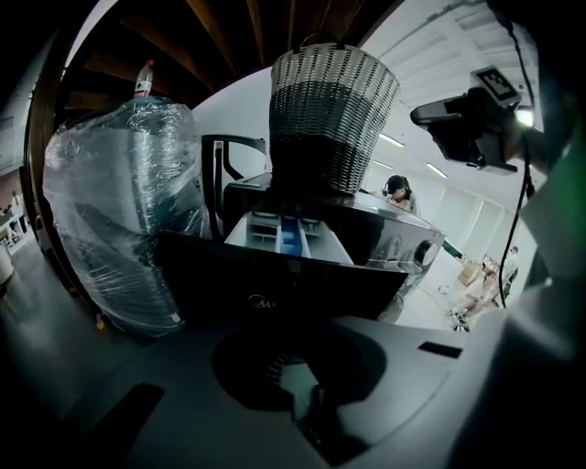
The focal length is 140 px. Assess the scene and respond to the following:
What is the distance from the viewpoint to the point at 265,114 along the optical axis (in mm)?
1151

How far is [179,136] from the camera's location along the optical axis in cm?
33.7

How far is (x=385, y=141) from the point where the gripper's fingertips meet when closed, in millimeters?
4914

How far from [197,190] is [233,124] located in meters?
1.168

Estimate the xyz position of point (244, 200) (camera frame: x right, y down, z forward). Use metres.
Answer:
(-0.078, -0.061, 0.219)

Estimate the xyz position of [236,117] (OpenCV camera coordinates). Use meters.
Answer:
(-0.580, -1.253, 1.131)

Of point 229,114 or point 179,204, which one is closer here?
point 179,204

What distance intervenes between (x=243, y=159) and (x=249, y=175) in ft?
0.426

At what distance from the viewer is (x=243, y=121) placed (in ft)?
3.808

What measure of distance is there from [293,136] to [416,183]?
7.123m

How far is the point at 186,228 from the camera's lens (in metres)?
0.486

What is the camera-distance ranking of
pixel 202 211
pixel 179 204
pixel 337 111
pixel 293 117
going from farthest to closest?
1. pixel 202 211
2. pixel 179 204
3. pixel 293 117
4. pixel 337 111

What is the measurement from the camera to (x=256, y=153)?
3.210 ft

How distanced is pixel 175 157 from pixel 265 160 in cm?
88.8

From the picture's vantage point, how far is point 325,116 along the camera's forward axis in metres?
0.284

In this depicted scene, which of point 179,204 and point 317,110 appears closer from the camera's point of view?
point 317,110

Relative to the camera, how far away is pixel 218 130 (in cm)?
114.0

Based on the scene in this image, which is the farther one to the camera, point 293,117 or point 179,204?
point 179,204

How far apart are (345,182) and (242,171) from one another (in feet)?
2.925

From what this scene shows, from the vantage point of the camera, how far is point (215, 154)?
0.868m

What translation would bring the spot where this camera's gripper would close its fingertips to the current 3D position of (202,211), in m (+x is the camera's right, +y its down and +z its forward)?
(-0.475, -0.188, 0.538)

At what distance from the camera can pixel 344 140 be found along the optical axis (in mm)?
315

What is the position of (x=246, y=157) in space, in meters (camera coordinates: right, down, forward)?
(-0.345, -0.611, 0.947)

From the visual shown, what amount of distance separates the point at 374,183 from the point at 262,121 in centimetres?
502.9

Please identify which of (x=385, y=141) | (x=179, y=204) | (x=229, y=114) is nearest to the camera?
(x=179, y=204)

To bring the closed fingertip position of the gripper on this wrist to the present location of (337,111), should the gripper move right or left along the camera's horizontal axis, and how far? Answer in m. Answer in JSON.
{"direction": "right", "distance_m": 0.108}
